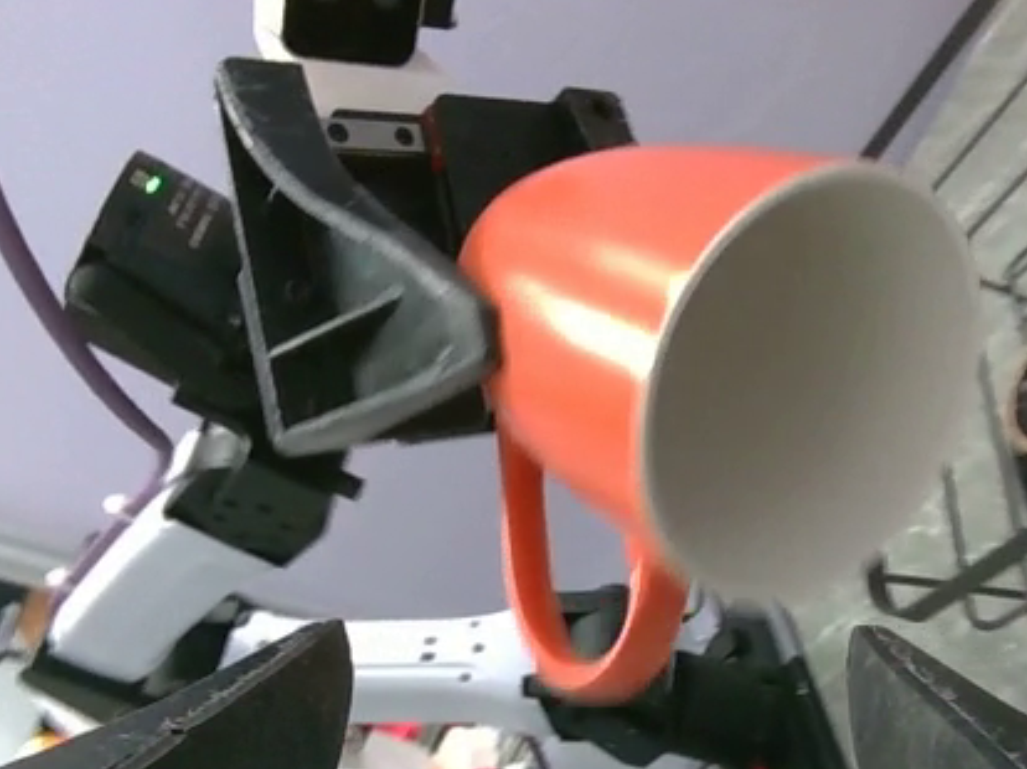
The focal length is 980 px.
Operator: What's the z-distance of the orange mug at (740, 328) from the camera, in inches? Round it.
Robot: 7 in from the camera.
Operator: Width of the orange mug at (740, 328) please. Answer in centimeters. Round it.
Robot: 10 cm
